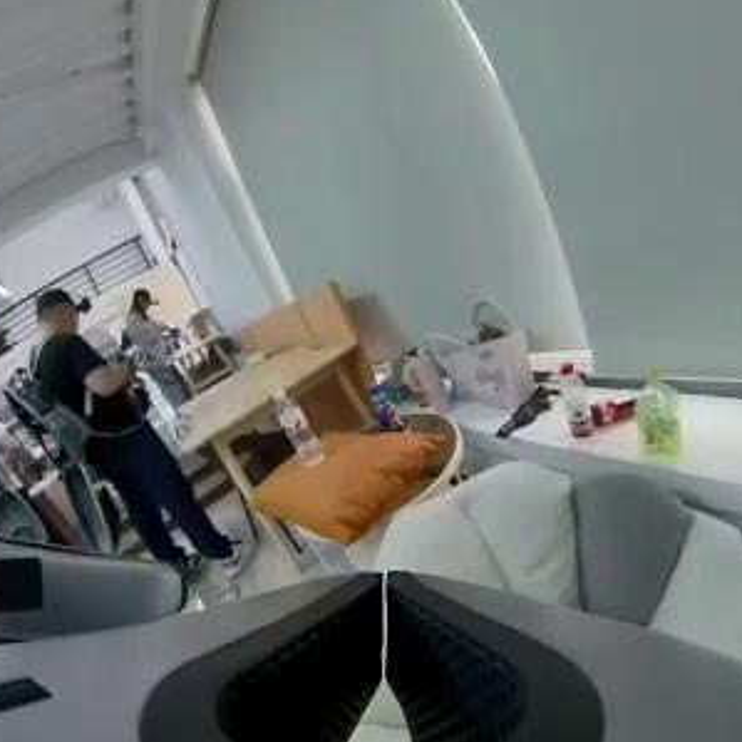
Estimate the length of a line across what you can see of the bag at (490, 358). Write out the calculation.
Real span ~ 28.5 cm
Endpoints: (455, 384), (524, 335)
Apparent span = sqrt((524 - 455)**2 + (384 - 335)**2) = 85 px
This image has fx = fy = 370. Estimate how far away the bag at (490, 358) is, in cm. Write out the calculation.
Depth = focal length * real span / apparent span = 370 * 28.5 / 85 = 124.1 cm
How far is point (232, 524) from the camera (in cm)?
207.3
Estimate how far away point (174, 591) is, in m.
0.121
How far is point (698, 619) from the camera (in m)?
0.499
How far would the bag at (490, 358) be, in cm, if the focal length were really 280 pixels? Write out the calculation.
Depth = focal length * real span / apparent span = 280 * 28.5 / 85 = 93.9 cm
